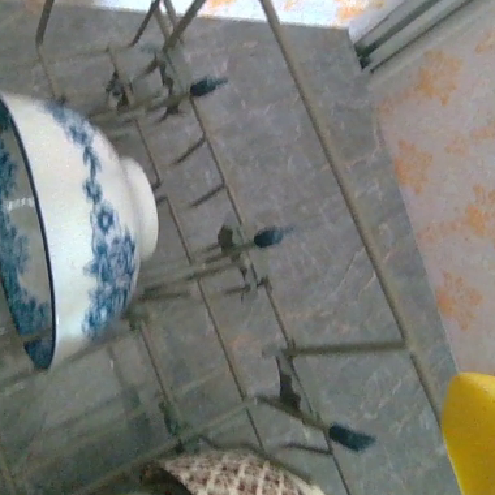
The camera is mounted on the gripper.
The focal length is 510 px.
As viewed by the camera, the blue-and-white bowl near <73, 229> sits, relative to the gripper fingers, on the left.
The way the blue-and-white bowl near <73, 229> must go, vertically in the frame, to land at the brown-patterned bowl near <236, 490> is down.
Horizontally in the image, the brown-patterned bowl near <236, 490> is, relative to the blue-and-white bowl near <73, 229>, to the right.
